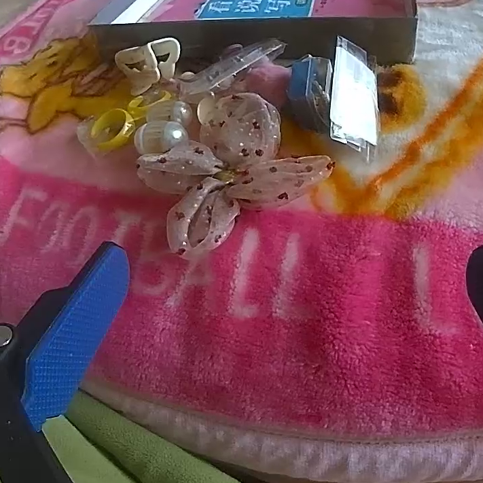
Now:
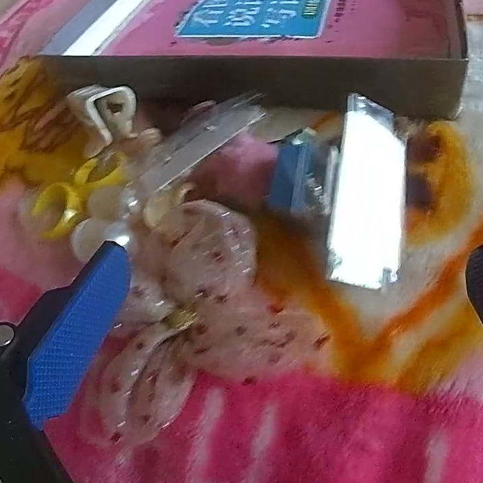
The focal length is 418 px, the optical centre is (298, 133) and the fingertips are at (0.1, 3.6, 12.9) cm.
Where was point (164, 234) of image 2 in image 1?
[213, 120]
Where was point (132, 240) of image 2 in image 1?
[185, 134]
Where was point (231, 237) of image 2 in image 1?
[266, 111]
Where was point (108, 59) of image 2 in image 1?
[149, 25]
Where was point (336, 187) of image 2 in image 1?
[332, 88]
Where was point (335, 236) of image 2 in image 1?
[334, 112]
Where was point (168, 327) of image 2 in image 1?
[218, 180]
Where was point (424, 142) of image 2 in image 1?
[389, 75]
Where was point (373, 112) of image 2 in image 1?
[354, 49]
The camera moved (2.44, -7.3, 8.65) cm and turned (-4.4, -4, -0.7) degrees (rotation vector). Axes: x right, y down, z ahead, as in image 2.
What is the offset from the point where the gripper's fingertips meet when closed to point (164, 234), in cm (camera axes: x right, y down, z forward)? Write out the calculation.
In image 1: (213, 120)
Lens distortion: small
With the camera's turn undone = (213, 120) rotated by (4.4, 4, 0.7) degrees = (243, 87)
Disparity in y = 87 − 234 = -147 px
Pixels from centre = 87 − 133 = -46 px
Depth = (focal length × move down − pixels from centre × move ahead) ÷ disparity = (418 × (-7.3) − (-46) × 8.65) ÷ (-147) = (-3051.4 − (-397.9)) ÷ (-147) = -2653.5 ÷ (-147) = 18.1 cm
Right of the camera ≈ -6.1 cm
Down from the camera ≈ 4.6 cm
From the fingertips = (right, down, depth) − fingertips = (-6.1, 4.6, 18.1) − (0.1, 3.6, 12.9) = (-6.2, 1.0, 5.2) cm
Between the fingers? no
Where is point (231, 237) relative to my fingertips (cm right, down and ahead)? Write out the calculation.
In image 1: (266, 111)
Lens distortion: small
With the camera's turn undone = (266, 111) rotated by (4.4, 4, 0.7) degrees = (296, 79)
Disparity in y = 79 − 237 = -158 px
Pixels from centre = 79 − 133 = -54 px
Depth = (focal length × move down − pixels from centre × move ahead) ÷ disparity = (418 × (-7.3) − (-54) × 8.65) ÷ (-158) = (-3051.4 − (-467.1)) ÷ (-158) = -2584.3 ÷ (-158) = 16.4 cm
Right of the camera ≈ -2.7 cm
Down from the camera ≈ 4.2 cm
From the fingertips = (right, down, depth) − fingertips = (-2.7, 4.2, 16.4) − (0.1, 3.6, 12.9) = (-2.8, 0.6, 3.5) cm
Between the fingers? no
